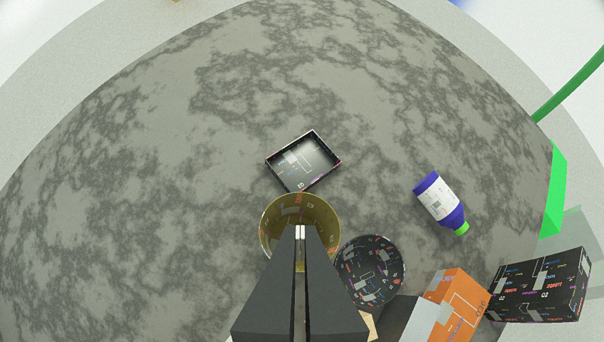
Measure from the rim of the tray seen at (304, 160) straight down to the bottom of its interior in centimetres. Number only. 2.1
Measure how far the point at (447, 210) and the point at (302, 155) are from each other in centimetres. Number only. 28.8
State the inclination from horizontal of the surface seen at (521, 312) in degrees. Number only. 90
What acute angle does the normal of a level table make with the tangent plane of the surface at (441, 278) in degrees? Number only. 0
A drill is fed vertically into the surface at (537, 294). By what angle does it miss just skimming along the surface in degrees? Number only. 0
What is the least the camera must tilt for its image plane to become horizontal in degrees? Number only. 25
